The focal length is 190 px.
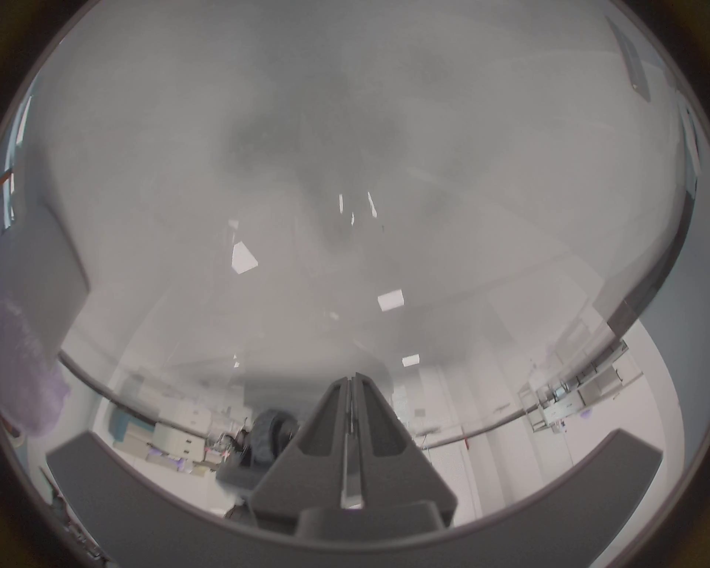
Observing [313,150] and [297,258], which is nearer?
[313,150]

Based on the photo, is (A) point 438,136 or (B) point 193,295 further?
(B) point 193,295

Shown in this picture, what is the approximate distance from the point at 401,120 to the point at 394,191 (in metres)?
0.039

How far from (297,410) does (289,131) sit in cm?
52.5

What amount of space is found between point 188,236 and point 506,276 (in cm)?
26.5

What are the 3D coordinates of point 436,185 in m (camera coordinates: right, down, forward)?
(0.049, -0.058, 0.101)

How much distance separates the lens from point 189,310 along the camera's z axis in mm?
161

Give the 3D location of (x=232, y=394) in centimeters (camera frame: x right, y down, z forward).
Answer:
(-26.8, 24.0, 34.1)

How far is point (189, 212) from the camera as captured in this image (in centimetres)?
10.1

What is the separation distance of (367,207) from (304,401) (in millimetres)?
409

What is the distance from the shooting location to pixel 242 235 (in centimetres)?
11.5

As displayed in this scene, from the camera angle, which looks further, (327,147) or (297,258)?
(297,258)

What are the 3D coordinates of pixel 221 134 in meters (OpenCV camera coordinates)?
(-0.073, -0.082, 0.075)

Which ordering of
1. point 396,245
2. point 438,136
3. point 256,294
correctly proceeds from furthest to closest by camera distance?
point 256,294 > point 396,245 > point 438,136

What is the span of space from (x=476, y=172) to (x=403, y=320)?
0.430ft

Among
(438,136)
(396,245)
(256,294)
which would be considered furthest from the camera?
(256,294)

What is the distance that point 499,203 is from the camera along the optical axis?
10.6cm

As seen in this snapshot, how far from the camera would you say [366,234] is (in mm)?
120

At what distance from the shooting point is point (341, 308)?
0.524 ft

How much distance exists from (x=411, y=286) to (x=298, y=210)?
0.100m

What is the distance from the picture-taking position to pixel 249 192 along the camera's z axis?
0.321 ft

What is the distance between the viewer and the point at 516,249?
12.9cm

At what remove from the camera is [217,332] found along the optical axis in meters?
0.180
